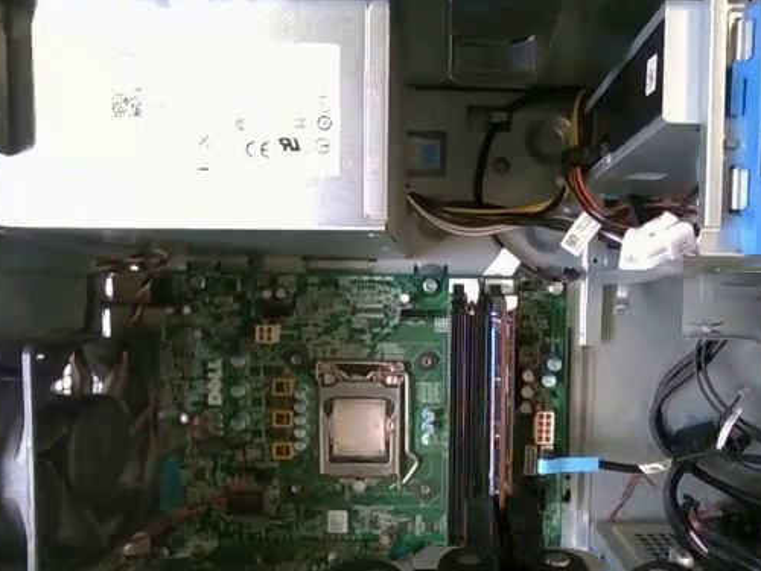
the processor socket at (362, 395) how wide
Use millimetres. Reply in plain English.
Maybe 48 millimetres.
